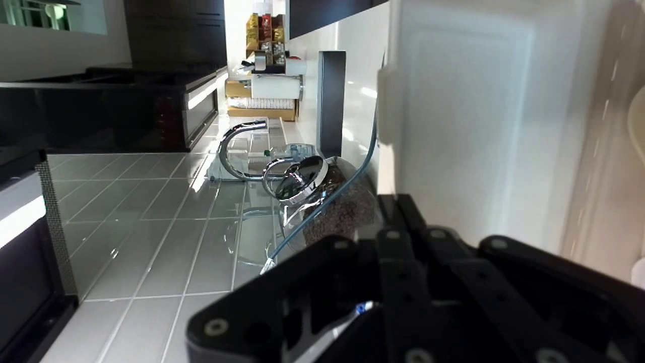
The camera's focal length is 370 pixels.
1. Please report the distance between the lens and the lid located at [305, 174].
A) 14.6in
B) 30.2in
B
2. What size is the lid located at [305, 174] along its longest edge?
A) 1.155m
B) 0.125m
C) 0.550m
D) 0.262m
B
